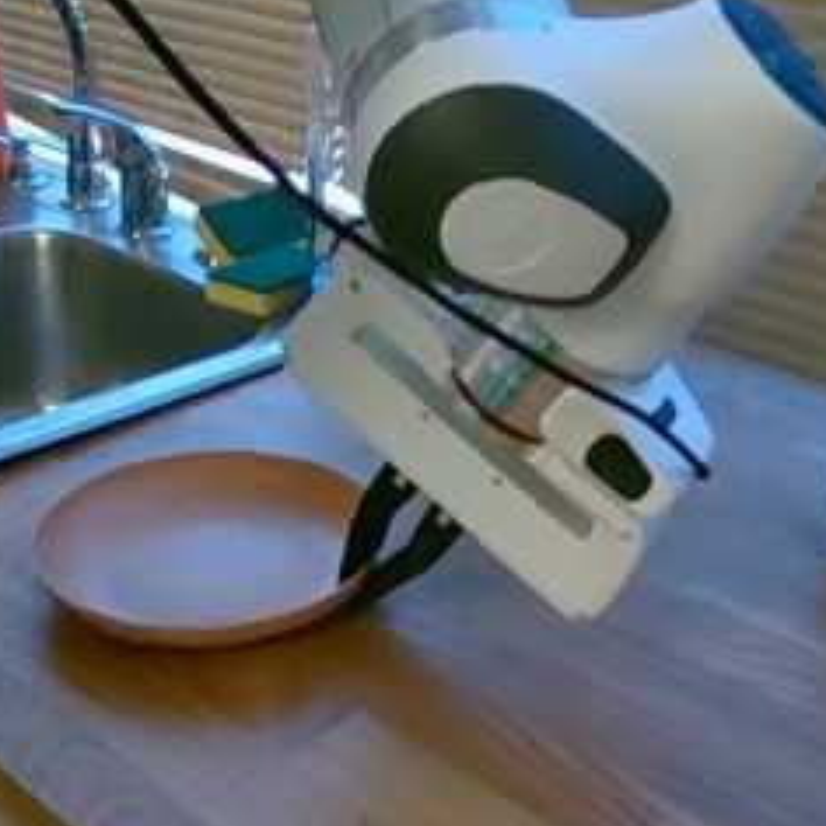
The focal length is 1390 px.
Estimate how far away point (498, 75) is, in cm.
45.2
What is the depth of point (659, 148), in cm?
47.9
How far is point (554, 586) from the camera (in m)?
0.637
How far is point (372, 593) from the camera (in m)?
0.705
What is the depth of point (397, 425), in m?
0.639
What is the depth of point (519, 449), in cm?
61.5
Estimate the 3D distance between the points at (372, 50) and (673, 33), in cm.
10.4
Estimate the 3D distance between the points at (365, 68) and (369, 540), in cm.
25.9
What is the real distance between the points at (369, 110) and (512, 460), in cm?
19.0
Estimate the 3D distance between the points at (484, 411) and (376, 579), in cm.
13.4
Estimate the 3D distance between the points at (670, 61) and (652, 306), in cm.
9.5
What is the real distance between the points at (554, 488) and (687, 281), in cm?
12.4
